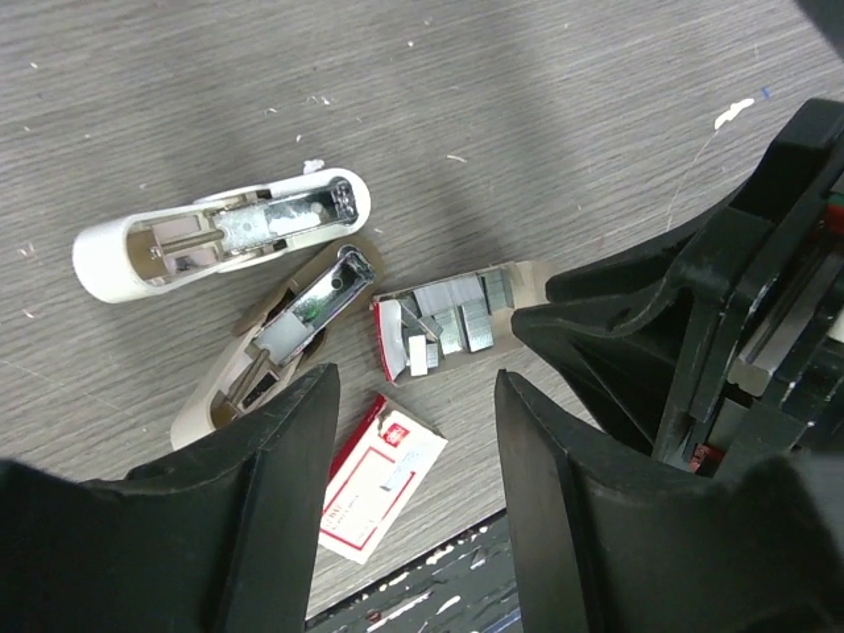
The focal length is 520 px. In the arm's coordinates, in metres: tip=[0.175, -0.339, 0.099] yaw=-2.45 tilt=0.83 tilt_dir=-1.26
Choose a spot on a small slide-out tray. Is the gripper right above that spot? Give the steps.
Small slide-out tray: pixel (449, 323)
Spot straight below the gripper: (345, 334)
Offset right in the picture ≈ 0.046 m
Offset up in the picture ≈ 0.004 m
Picture right, in the arm's axes = (cos(yaw), sin(yaw)) = (cos(-2.45), sin(-2.45)) = (-0.770, -0.638)
Picture up, in the arm's axes = (-sin(yaw), cos(yaw)) = (0.638, -0.770)
Move = offset right · picture right + offset up · picture up = 0.046 · (-0.770, -0.638) + 0.004 · (0.638, -0.770) = (-0.033, -0.032) m
Target = tip + move = (0.175, -0.339) + (-0.033, -0.032) = (0.142, -0.371) m
Distance to move = √((-0.033)² + (-0.032)²) = 0.046 m
Lined up (within 0.02 m)? 0.046 ≥ 0.02, so no
